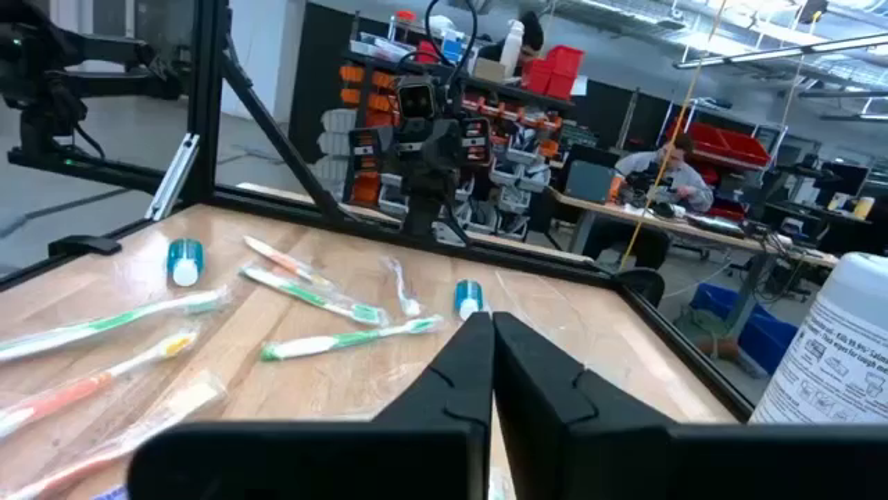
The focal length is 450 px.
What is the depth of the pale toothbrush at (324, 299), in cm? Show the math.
Physical span ≈ 18.3 cm
Opposite edges: (242, 271), (386, 321)
Span in pixels = √((386 - 242)² + (321 - 271)²) = 152 px
Distance from the camera = focal length × physical span / span in pixels = 450 × 18.3 / 152 = 54.2 cm
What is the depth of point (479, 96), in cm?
230.6
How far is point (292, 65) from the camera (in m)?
4.421
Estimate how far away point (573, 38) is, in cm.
437.0
